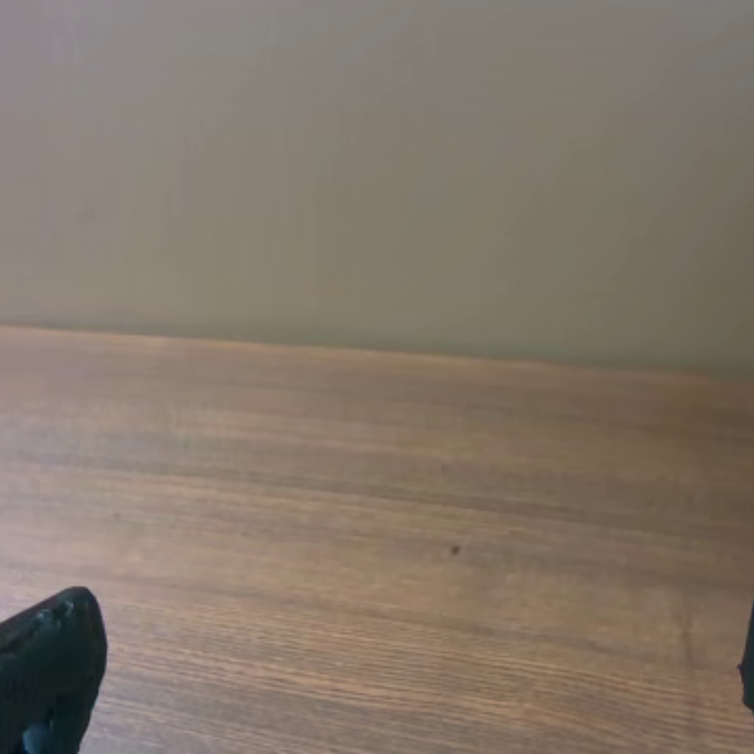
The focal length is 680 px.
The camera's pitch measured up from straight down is 64°.
